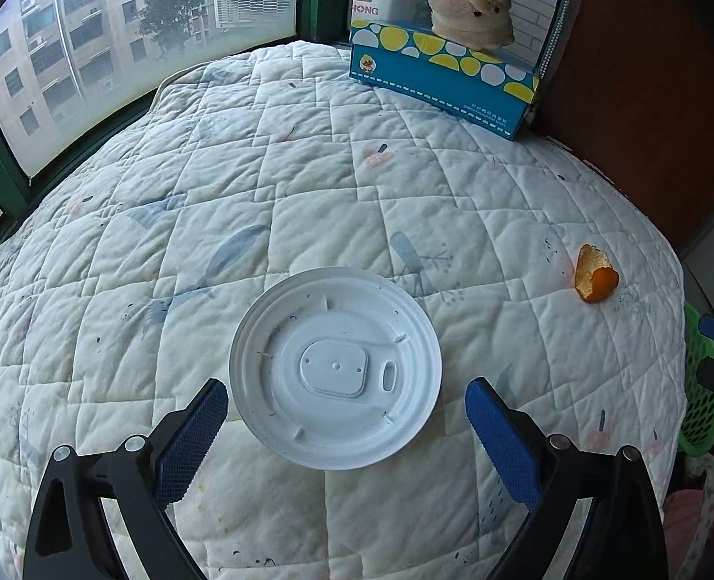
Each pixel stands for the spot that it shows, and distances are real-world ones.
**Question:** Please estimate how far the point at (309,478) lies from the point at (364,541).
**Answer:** 4.2cm

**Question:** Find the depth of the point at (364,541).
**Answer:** 10.2cm

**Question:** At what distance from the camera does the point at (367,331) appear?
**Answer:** 15.1cm

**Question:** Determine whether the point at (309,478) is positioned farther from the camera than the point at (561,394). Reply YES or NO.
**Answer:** NO

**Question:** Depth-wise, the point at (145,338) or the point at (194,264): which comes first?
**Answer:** the point at (145,338)

